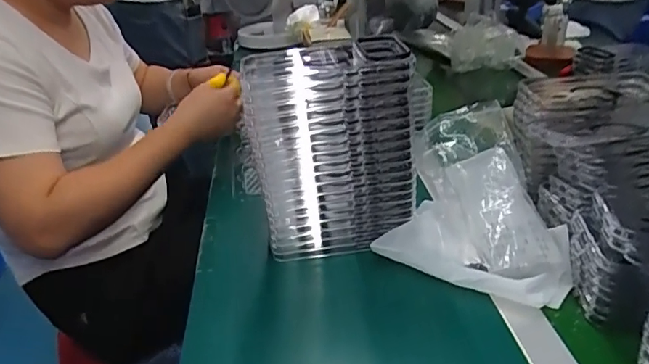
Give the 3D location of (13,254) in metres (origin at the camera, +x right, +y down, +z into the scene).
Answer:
(-0.500, 0.117, 0.812)

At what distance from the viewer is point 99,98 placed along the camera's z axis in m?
0.760

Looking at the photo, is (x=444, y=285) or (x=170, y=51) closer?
(x=444, y=285)

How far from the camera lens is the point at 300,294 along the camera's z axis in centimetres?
59.6

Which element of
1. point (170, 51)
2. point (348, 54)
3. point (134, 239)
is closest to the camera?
point (348, 54)

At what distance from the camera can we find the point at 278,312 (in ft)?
1.980

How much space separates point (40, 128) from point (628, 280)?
0.678 meters

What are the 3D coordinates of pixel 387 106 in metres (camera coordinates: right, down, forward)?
(0.061, -0.074, 0.494)

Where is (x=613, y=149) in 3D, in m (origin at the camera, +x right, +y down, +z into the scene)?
(0.285, -0.032, 0.497)

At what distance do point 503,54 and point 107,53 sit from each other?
2.783 ft

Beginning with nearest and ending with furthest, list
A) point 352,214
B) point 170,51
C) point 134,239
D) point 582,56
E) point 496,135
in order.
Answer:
point 352,214 → point 496,135 → point 134,239 → point 582,56 → point 170,51

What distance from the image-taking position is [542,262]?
0.517 m

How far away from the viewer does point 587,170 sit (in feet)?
1.649

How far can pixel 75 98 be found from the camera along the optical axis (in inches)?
28.12

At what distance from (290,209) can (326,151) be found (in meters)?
0.076

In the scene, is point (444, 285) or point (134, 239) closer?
point (444, 285)

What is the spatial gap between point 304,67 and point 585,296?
1.150 ft

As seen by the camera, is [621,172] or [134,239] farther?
[134,239]

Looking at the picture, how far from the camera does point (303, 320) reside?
60.4 cm

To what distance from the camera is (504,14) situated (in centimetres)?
133.4

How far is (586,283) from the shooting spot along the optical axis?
471 millimetres

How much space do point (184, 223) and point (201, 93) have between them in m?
0.231

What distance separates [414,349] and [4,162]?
53.2cm
